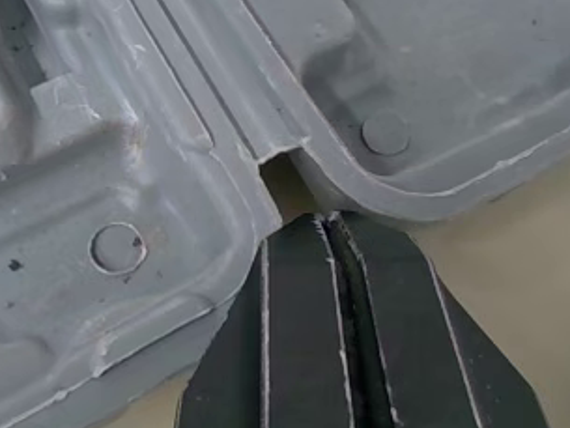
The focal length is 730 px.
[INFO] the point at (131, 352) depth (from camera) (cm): 8.7
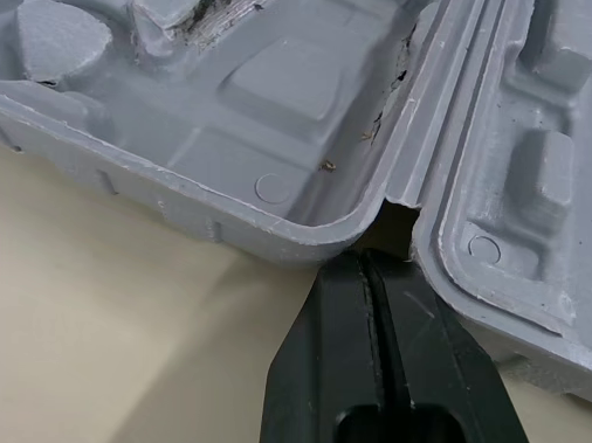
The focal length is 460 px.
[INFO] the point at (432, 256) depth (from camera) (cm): 8.0
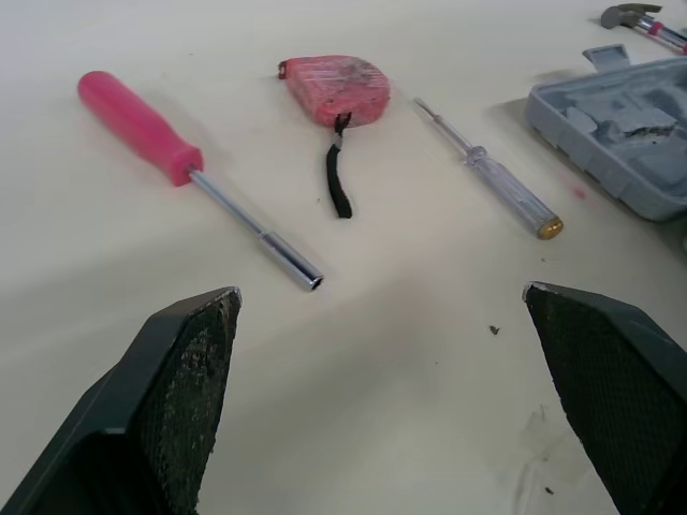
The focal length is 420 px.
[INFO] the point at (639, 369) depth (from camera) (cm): 6.5
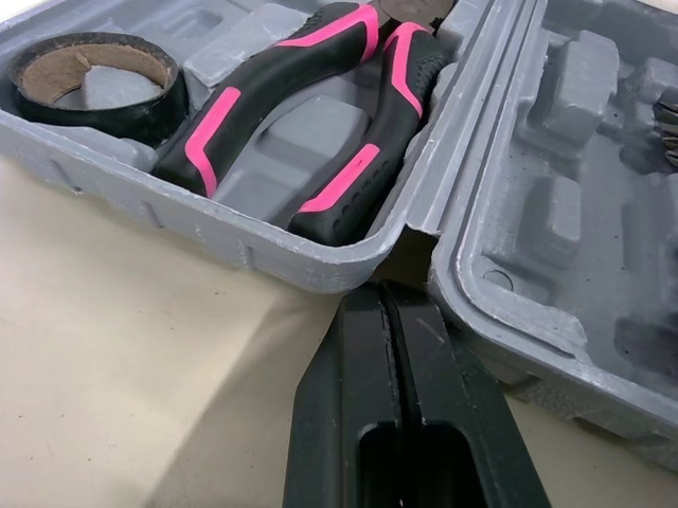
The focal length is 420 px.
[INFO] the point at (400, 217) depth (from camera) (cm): 8.3
